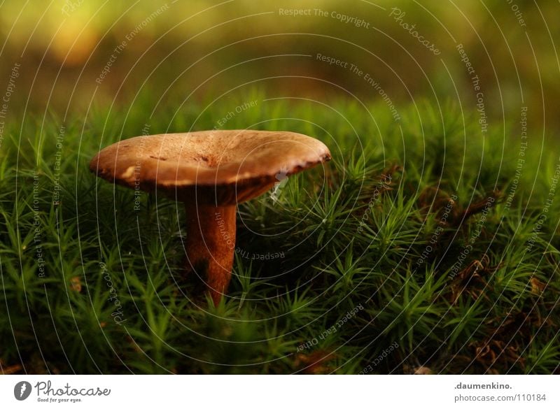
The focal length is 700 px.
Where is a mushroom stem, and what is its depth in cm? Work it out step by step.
Pixel: (211, 245)
Edge pixels: (208, 205), (215, 304)
Size in the image = sqrt((215 - 208)^2 + (304 - 205)^2) = 99 px
Real size: about 3.1 cm
Depth = focal length * real size / size in the image = 700 * 3.1 / 99 = 21.9 cm
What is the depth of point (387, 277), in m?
0.21
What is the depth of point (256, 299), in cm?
21.3
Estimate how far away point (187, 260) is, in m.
0.22
